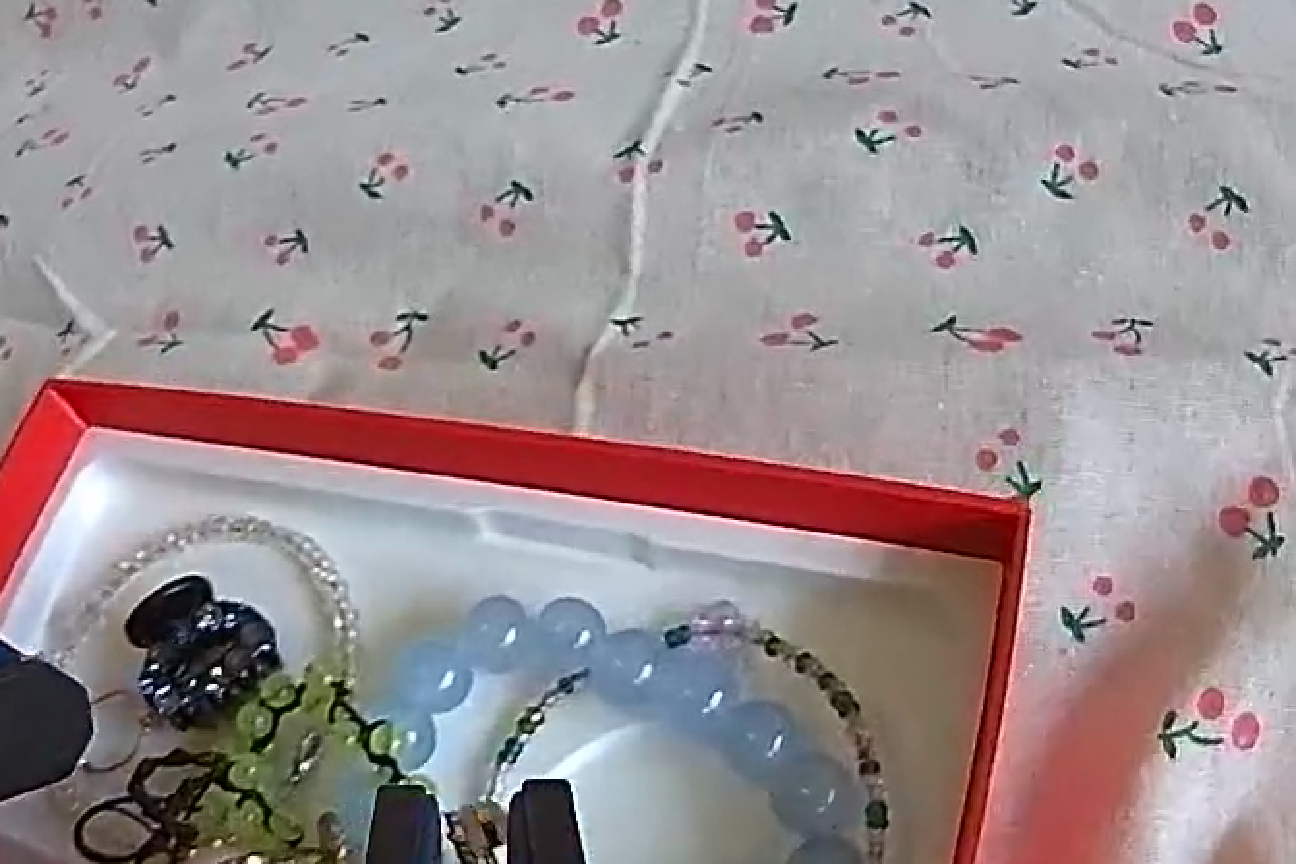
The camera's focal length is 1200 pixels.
- Say the black hair clip is blown rightward. Does it drift toward the edge or the middle of the image?
- The middle
- Assuming x increases rightward, does the black hair clip have a smaller x-coordinate than the image's centre pixel?
- Yes
